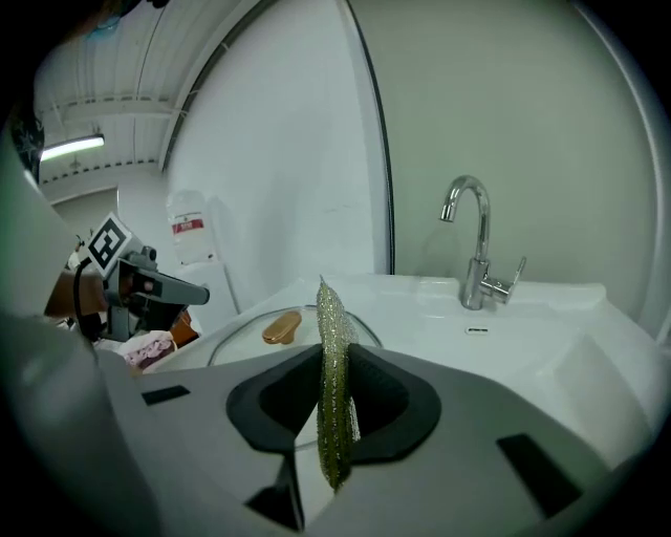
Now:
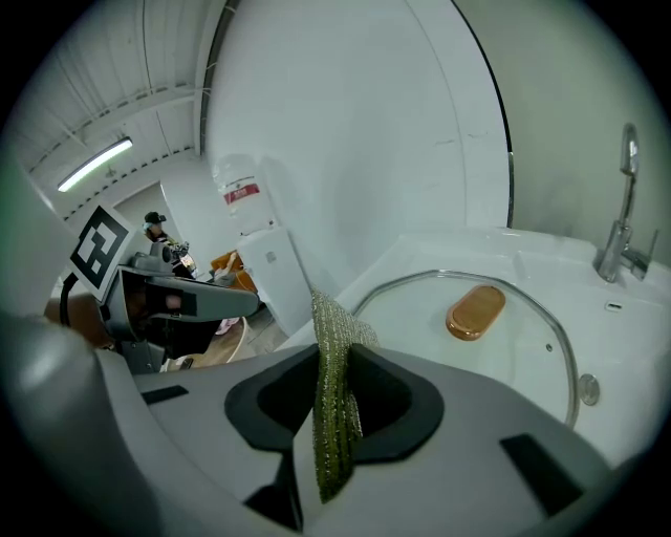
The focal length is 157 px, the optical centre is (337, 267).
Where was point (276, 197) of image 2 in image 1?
[218, 233]
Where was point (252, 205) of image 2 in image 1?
[195, 238]
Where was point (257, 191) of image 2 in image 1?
[201, 226]
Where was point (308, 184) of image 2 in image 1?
[243, 228]
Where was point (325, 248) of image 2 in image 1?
[253, 284]
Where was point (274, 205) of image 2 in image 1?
[216, 239]
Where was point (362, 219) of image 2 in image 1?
[278, 262]
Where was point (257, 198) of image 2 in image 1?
[200, 233]
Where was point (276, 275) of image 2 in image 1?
[209, 306]
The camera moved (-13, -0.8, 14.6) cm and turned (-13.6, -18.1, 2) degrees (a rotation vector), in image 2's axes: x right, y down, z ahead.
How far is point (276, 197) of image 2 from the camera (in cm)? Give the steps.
Same point in image 1: (218, 233)
Lens distortion: too large to triangulate
Estimated depth: about 90.4 cm
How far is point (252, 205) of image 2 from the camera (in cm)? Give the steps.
Same point in image 1: (195, 238)
Lens distortion: too large to triangulate
Estimated depth: about 81.7 cm
